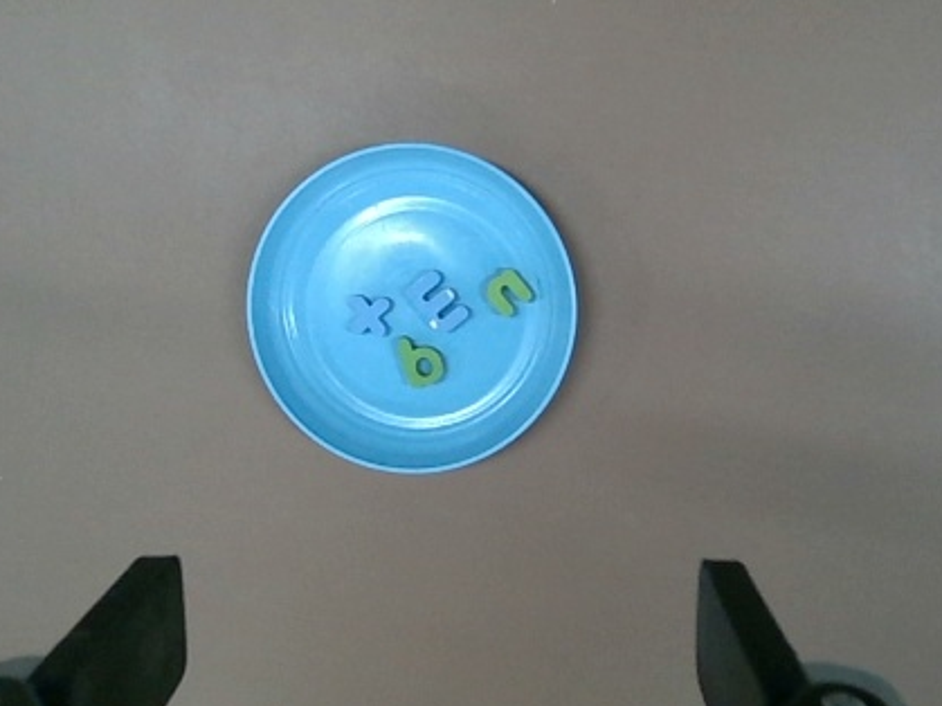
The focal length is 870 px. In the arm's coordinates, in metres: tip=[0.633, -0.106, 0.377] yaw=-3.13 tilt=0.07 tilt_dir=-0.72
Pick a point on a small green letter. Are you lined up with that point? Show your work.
Small green letter: at (421, 360)
Spot straight below the gripper: (511, 355)
Error right in the picture ≈ -0.056 m
Error up in the picture ≈ -0.002 m
Picture right, in the arm's axes = (cos(yaw), sin(yaw)) = (cos(-3.13), sin(-3.13)) = (-1.000, -0.012)
Picture up, in the arm's axes = (-sin(yaw), cos(yaw)) = (0.012, -1.000)
Move = error right · picture right + error up · picture up = -0.056 · (-1.000, -0.012) + (-0.002) · (0.012, -1.000) = (0.056, 0.003) m
Target = tip + move = (0.633, -0.106) + (0.056, 0.003) = (0.689, -0.103) m
Length of the move = √(0.056² + 0.003²) = 0.056 m
Lined up (within 0.02 m)? 0.056 ≥ 0.02, so no
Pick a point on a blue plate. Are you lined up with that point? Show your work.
Blue plate: at (410, 279)
Spot straight below the gripper: (511, 355)
Error right in the picture ≈ -0.062 m
Error up in the picture ≈ 0.048 m
Picture right, in the arm's axes = (cos(yaw), sin(yaw)) = (cos(-3.13), sin(-3.13)) = (-1.000, -0.012)
Picture up, in the arm's axes = (-sin(yaw), cos(yaw)) = (0.012, -1.000)
Move = error right · picture right + error up · picture up = -0.062 · (-1.000, -0.012) + 0.048 · (0.012, -1.000) = (0.063, -0.047) m
Target = tip + move = (0.633, -0.106) + (0.063, -0.047) = (0.696, -0.153) m
Length of the move = √(0.063² + (-0.047)²) = 0.079 m
Lined up (within 0.02 m)? 0.079 ≥ 0.02, so no
